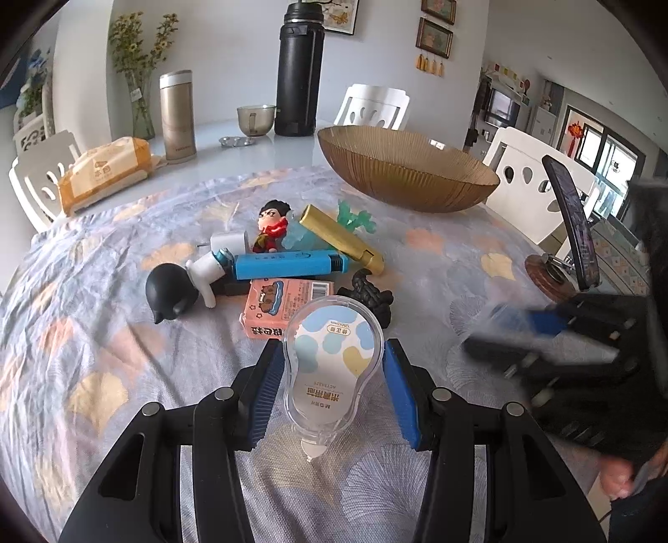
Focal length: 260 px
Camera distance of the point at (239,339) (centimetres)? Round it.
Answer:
About 16 cm.
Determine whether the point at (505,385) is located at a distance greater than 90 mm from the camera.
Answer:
yes
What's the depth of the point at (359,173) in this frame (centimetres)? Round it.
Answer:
It's 26 cm away.
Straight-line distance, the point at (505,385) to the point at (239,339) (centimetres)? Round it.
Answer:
It's about 19 cm.
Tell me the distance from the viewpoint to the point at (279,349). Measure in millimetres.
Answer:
About 110 mm from the camera.
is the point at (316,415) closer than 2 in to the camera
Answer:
no
